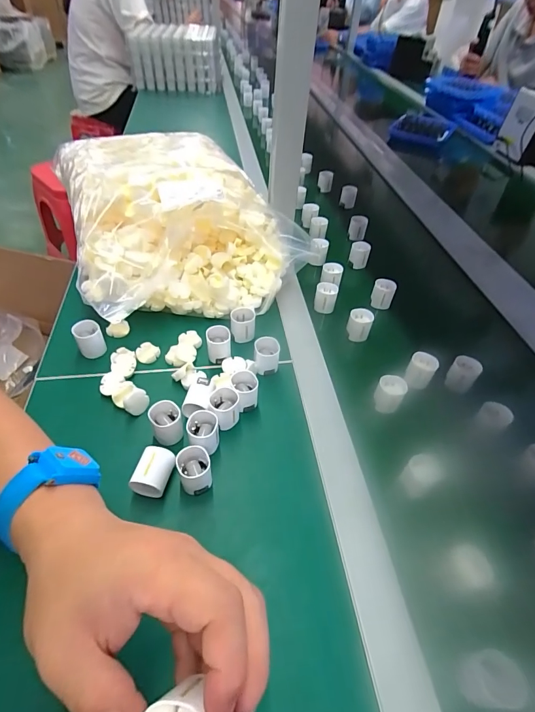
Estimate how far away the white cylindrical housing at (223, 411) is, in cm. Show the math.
Opposite edges: (224, 387), (224, 431)
Real size ≈ 4.6 cm
Size in the image = 431 - 387 = 44 px
Focal length ≈ 370 px
Distance from the camera = focal length * real size / size in the image = 370 * 4.6 / 44 = 38.7 cm
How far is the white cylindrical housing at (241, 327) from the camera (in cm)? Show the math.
Opposite edges: (242, 307), (242, 343)
Real size ≈ 4.6 cm
Size in the image = 343 - 307 = 36 px
Distance from the camera = focal length * real size / size in the image = 370 * 4.6 / 36 = 47.3 cm
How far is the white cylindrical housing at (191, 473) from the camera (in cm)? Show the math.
Opposite edges: (193, 445), (193, 495)
Real size ≈ 4.5 cm
Size in the image = 495 - 445 = 50 px
Distance from the camera = focal length * real size / size in the image = 370 * 4.5 / 50 = 33.3 cm
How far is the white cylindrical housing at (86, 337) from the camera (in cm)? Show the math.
Opposite edges: (81, 320), (98, 358)
Real size ≈ 4.9 cm
Size in the image = sqrt((98 - 81)^2 + (358 - 320)^2) = 42 px
Distance from the camera = focal length * real size / size in the image = 370 * 4.9 / 42 = 43.2 cm
